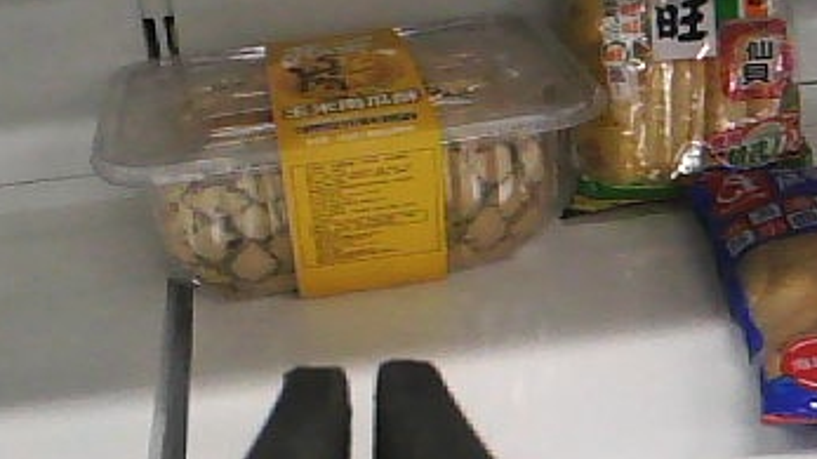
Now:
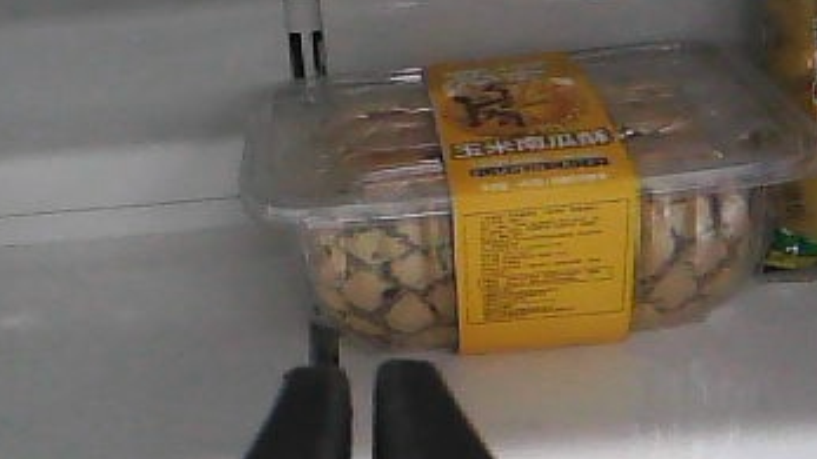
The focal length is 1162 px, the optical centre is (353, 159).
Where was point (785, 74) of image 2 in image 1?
[580, 40]
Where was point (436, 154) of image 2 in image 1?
[269, 116]
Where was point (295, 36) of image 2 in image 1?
[148, 21]
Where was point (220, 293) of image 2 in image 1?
[84, 260]
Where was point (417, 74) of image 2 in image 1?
[261, 51]
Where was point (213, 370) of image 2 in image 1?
[75, 326]
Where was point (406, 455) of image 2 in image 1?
on the gripper
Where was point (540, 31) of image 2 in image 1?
[371, 11]
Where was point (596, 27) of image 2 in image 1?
[421, 5]
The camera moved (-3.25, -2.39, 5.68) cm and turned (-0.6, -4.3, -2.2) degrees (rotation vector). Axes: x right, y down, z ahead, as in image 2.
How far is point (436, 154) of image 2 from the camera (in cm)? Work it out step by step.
In image 1: (269, 116)
Lens distortion: small
Corrected for the turn = (269, 116) rotated by (0.6, 4.3, 2.2) degrees = (358, 102)
Parallax in x = 358 − 436 = -78 px
Pixels from centre = 358 − 353 = 5 px
Depth = (focal length × move right − pixels from centre × move ahead) / parallax = (1162 × (-3.25) − 5 × 5.68) / (-78) = (-3776.5 − 28.4) / (-78) = -3804.9 / (-78) = 48.8 cm
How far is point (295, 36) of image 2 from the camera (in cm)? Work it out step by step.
In image 1: (148, 21)
Lens distortion: small
Corrected for the turn = (148, 21) rotated by (0.6, 4.3, 2.2) degrees = (242, 4)
Parallax in x = 242 − 295 = -53 px
Pixels from centre = 242 − 353 = -111 px
Depth = (focal length × move right − pixels from centre × move ahead) / parallax = (1162 × (-3.25) − (-111) × 5.68) / (-53) = (-3776.5 − (-630.48)) / (-53) = -3146.02 / (-53) = 59.4 cm
